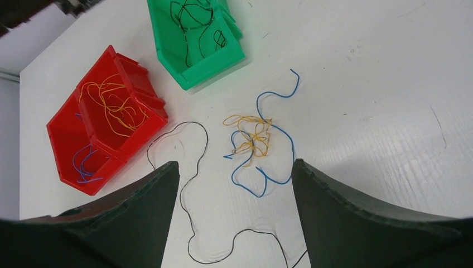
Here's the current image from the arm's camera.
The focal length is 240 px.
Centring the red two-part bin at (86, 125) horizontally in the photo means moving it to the right.
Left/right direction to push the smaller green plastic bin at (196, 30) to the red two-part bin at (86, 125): left.
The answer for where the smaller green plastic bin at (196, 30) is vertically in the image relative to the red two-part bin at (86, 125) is up.
